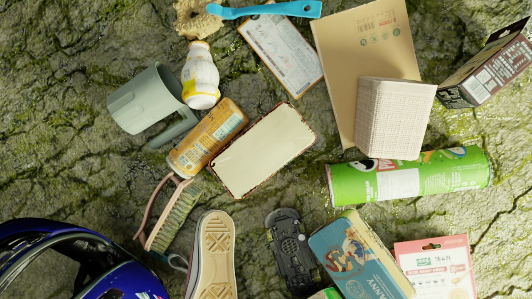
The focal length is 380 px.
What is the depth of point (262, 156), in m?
0.57
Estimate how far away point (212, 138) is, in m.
0.61
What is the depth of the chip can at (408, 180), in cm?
59.5
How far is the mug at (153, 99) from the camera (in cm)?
64.0
